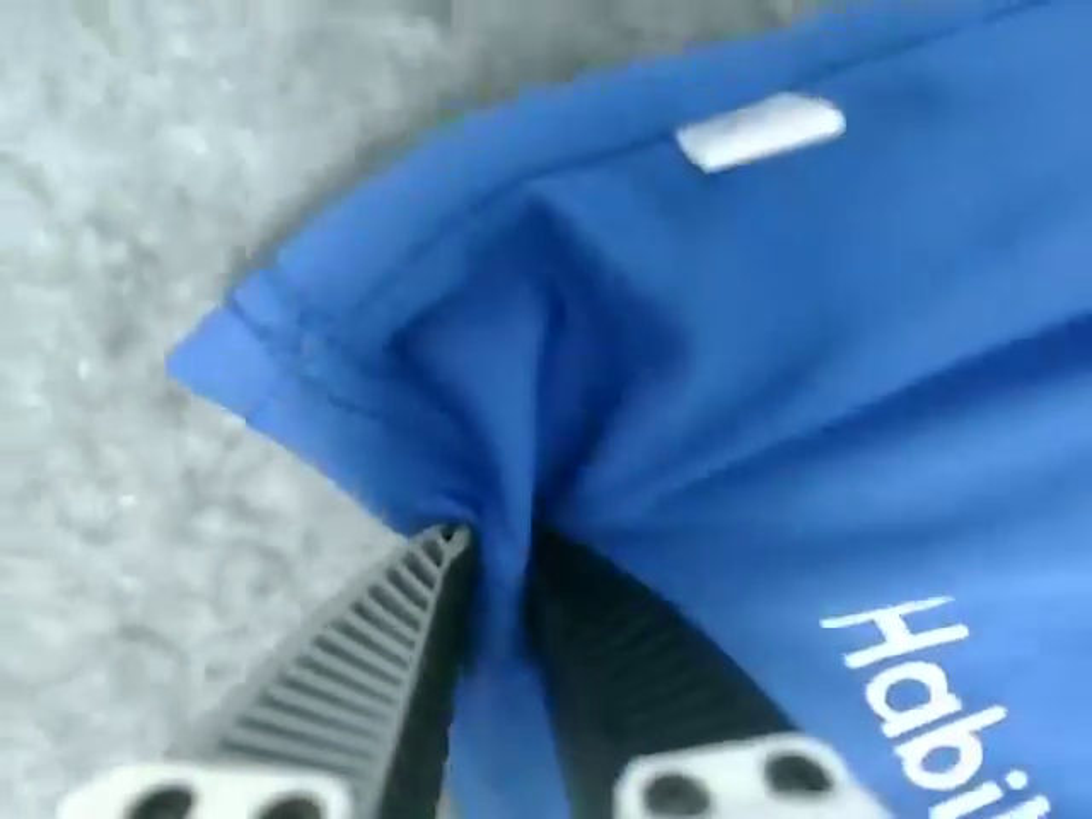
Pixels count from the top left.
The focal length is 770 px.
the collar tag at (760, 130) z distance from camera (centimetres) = 11.6
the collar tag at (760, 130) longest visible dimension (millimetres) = 23
